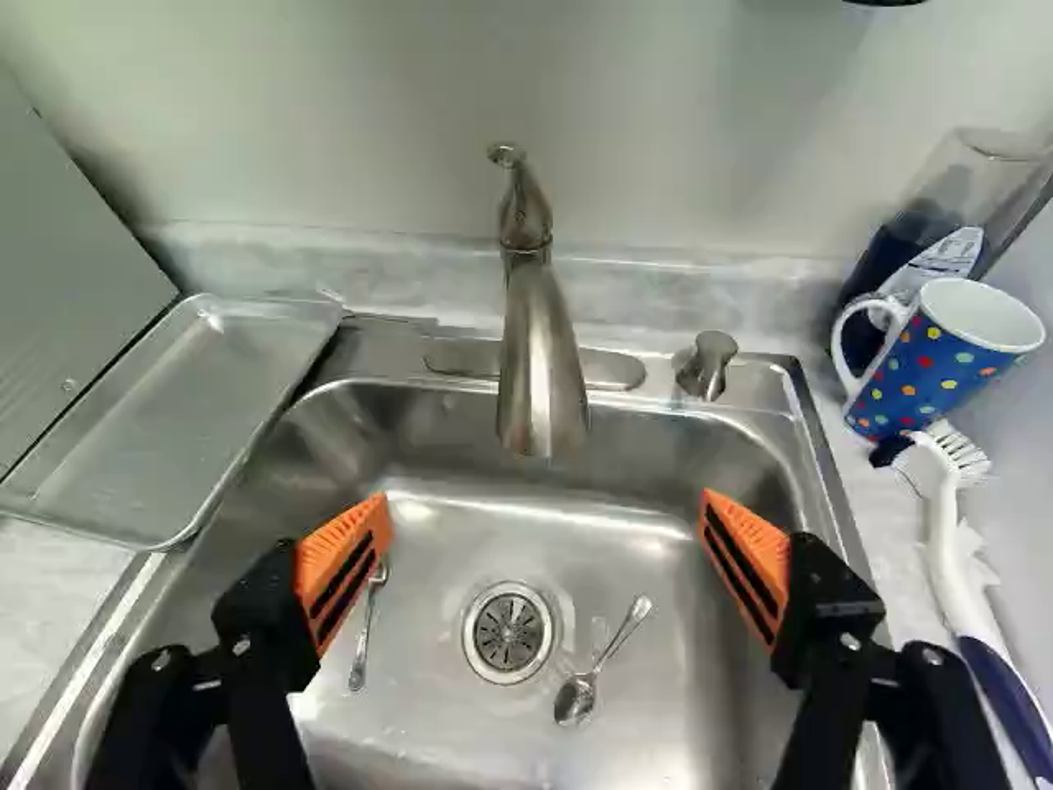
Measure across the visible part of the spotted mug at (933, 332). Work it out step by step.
Real span ≈ 10.6 cm
Endpoints: (923, 287), (952, 407)
Span in pixels = √((952 - 923)² + (407 - 287)²) = 123 px
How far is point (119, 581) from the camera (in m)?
0.33
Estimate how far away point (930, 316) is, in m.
0.30
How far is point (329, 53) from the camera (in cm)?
34.0
